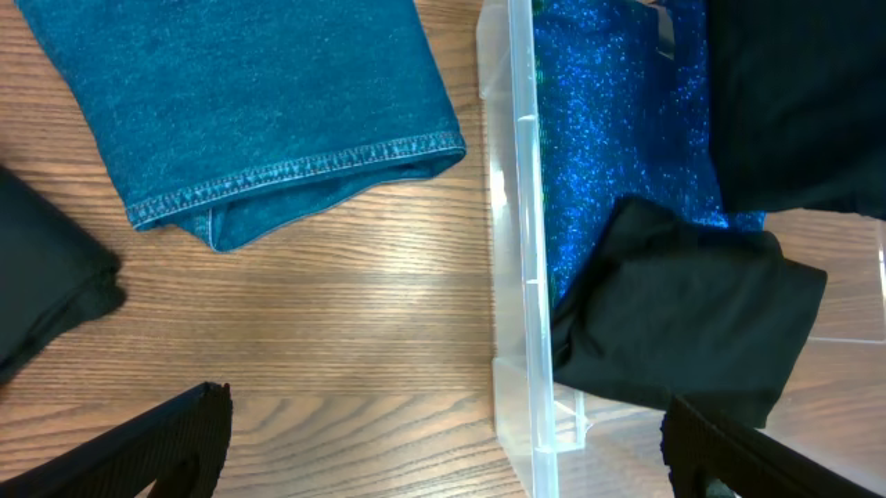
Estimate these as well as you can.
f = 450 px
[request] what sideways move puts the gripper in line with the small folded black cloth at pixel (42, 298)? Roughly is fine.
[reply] Left 24cm.
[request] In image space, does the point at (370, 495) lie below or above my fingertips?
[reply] Below.
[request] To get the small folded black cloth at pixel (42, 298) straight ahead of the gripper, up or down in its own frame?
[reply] Down.
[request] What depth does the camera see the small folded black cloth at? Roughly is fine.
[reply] 27cm.
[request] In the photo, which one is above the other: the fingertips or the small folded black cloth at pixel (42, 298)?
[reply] The small folded black cloth at pixel (42, 298).
